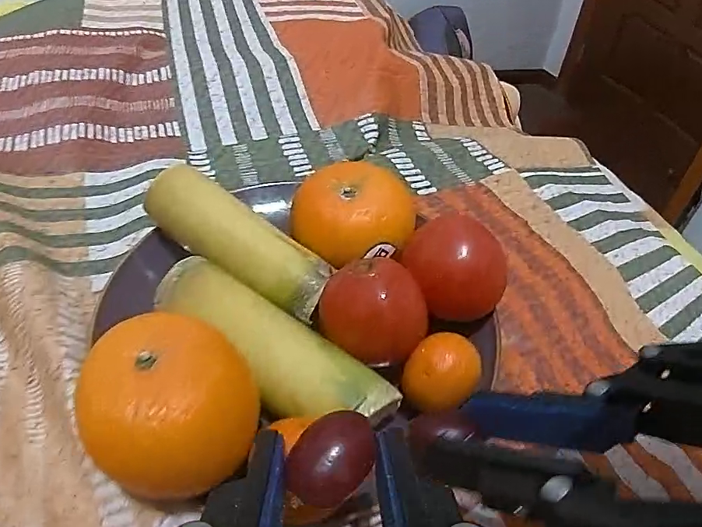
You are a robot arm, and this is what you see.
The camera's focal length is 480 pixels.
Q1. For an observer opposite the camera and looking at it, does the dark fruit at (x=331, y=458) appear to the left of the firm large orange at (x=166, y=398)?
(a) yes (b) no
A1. (a) yes

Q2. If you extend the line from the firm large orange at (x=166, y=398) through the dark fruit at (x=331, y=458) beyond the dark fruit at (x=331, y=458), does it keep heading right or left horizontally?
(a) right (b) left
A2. (a) right

